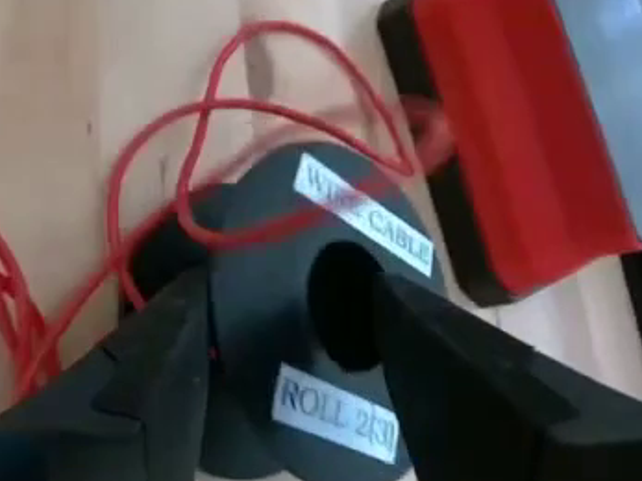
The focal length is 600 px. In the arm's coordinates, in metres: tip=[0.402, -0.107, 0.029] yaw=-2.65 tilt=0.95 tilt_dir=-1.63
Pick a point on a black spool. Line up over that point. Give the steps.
Black spool: at (293, 283)
Spot straight below the gripper: (296, 295)
Error right in the picture ≈ 0.000 m
Error up in the picture ≈ 0.002 m
Picture right, in the arm's axes = (cos(yaw), sin(yaw)) = (cos(-2.65), sin(-2.65)) = (-0.882, -0.472)
Picture up, in the arm's axes = (-sin(yaw), cos(yaw)) = (0.472, -0.882)
Move = error right × picture right + error up × picture up = 0.000 × (-0.882, -0.472) + 0.002 × (0.472, -0.882) = (0.001, -0.002) m
Goal = tip + move = (0.402, -0.107) + (0.001, -0.002) = (0.403, -0.109) m
Length of the move = √(0.001² + (-0.002)²) = 0.002 m
Lined up to begin with (within 0.02 m)? 0.002 < 0.02, so yes
